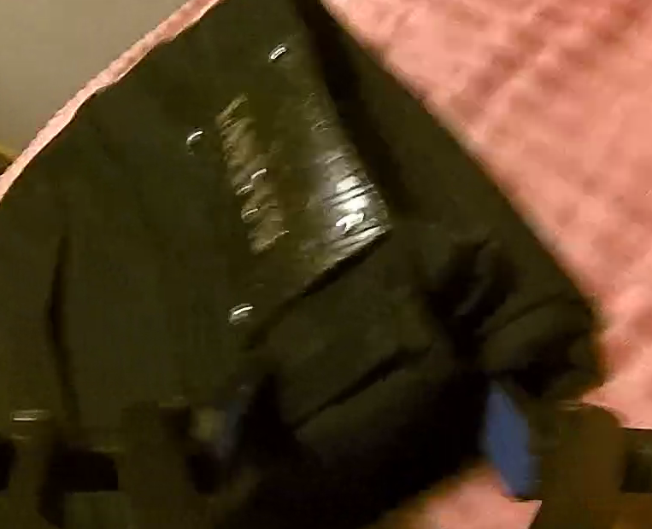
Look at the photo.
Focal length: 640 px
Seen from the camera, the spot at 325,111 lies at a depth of 153 millimetres.
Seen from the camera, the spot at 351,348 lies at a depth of 121 millimetres.
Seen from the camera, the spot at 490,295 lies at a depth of 124 millimetres.
